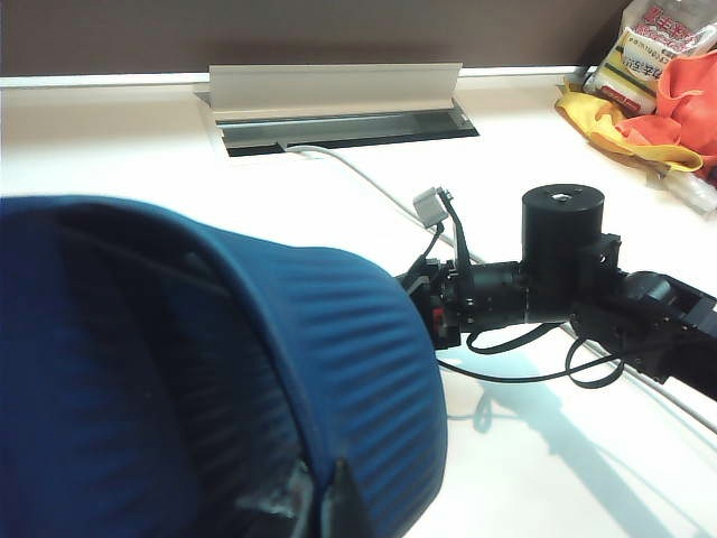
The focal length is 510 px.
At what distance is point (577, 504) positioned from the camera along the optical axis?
1.480 feet

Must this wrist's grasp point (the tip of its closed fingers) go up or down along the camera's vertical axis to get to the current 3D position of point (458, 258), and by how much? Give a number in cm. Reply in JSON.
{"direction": "up", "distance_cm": 4.8}

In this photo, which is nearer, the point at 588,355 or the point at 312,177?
the point at 588,355

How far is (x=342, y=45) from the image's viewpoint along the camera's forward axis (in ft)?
2.28

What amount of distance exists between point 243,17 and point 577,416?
22.84 inches

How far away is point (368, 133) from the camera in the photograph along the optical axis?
0.70 meters

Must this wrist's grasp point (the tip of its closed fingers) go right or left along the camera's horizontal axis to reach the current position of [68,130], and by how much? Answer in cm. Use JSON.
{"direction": "left", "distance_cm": 32.6}

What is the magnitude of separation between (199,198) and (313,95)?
234mm

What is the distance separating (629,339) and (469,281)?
0.12m

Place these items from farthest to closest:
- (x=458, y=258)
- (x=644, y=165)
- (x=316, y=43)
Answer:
(x=644, y=165), (x=316, y=43), (x=458, y=258)

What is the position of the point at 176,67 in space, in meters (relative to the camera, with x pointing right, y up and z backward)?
(-0.237, 0.250, -0.632)

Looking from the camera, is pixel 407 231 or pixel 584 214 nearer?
pixel 584 214

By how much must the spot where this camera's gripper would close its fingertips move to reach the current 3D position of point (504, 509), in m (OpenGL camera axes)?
(0.125, -0.165, -0.339)

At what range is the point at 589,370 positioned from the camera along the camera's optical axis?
54.4 cm

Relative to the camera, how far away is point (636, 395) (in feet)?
1.77

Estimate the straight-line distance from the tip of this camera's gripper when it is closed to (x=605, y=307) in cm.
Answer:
34.5

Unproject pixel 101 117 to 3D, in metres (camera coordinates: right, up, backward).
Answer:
(-0.312, 0.179, -0.597)

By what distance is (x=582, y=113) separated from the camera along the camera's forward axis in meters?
0.82

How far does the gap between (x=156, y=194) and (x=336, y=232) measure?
0.648 ft

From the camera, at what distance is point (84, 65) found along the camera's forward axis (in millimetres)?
589

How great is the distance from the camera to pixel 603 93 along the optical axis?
82.7 centimetres

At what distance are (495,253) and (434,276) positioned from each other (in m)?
0.20

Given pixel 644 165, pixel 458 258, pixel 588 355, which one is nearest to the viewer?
pixel 458 258

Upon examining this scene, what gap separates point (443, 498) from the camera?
42.6 cm

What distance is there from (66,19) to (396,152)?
40.2cm

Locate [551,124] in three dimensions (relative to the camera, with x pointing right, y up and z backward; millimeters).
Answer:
(295, 234, -821)

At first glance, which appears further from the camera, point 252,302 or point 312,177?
point 312,177
